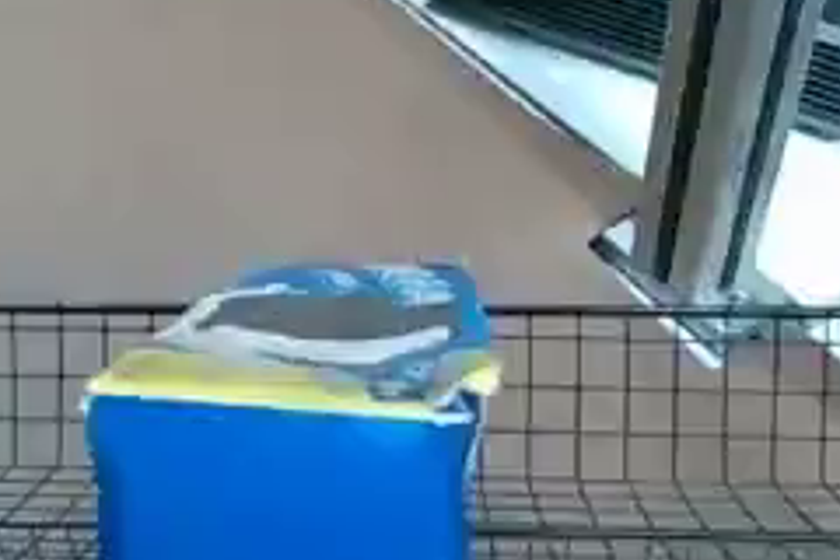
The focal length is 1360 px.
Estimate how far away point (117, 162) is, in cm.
67.3
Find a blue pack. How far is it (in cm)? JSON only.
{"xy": [285, 446], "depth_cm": 18.8}
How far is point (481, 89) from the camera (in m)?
0.698
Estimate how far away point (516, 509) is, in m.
0.515
